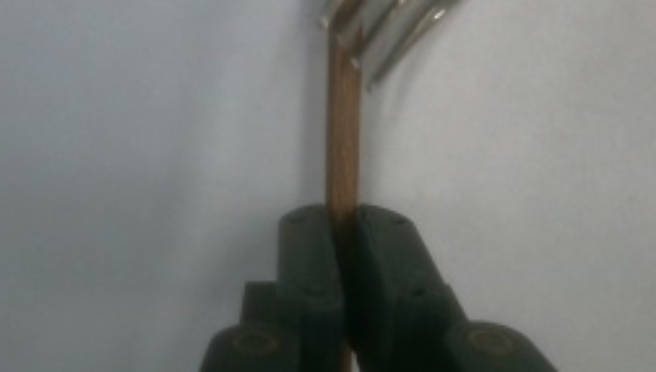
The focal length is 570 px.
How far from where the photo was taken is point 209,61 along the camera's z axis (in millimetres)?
108

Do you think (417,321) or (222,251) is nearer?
(417,321)

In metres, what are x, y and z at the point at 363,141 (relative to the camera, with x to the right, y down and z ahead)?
(0.007, -0.009, 0.113)

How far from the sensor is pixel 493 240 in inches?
4.68

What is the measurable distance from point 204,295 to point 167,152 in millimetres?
30

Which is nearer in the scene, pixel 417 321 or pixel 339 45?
pixel 417 321

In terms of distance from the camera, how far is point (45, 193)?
0.353 ft

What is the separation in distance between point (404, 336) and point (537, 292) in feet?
0.204

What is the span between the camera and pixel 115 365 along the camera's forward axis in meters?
0.113

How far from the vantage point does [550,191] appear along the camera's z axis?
11.9cm

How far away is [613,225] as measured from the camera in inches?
4.78

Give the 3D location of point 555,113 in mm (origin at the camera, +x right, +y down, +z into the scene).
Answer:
(45, -14, 117)

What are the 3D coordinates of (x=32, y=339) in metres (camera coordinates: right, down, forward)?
(-0.061, 0.031, 0.111)

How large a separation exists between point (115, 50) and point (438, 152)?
0.066 meters

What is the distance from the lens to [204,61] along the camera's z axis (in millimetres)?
108

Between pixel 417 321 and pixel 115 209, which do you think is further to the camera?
pixel 115 209

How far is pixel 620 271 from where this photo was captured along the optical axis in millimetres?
123

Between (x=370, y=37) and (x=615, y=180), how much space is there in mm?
59

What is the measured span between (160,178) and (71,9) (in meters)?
0.035

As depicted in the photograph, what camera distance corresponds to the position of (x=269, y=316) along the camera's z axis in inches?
2.81

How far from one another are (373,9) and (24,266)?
85mm
